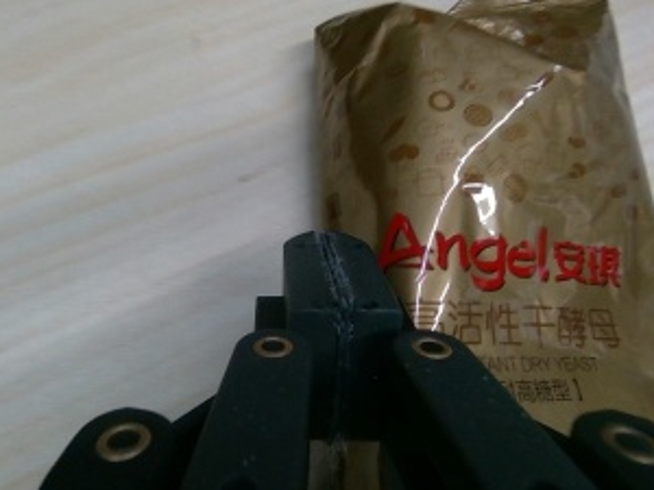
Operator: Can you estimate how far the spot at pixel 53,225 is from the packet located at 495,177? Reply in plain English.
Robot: Best guess: 11.1 cm.
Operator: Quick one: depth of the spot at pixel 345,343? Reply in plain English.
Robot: About 7.6 cm from the camera.
